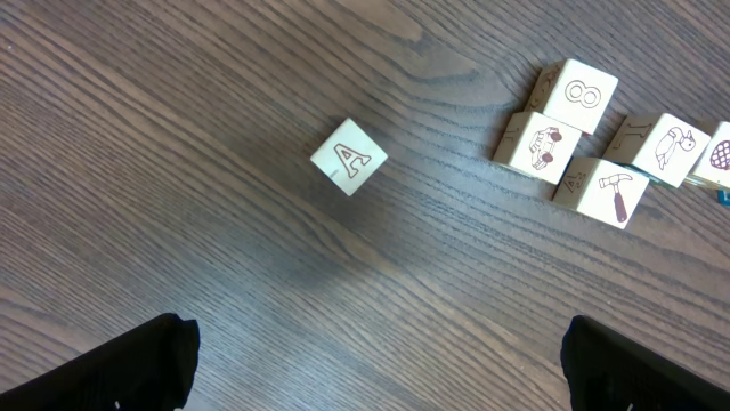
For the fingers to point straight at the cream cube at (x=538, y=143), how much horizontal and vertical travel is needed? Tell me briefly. 9.1 cm right and 1.7 cm up, then it's aligned.
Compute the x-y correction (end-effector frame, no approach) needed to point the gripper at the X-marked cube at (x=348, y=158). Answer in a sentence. The offset is 0.9 cm left and 1.0 cm up.
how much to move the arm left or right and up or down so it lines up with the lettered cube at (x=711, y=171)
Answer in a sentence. 18.4 cm right and 0.3 cm up should do it.
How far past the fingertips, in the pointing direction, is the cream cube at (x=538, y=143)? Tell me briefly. The cream cube at (x=538, y=143): 11.7 cm.
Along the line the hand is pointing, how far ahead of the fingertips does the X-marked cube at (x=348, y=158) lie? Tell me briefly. Something like 11.4 cm.
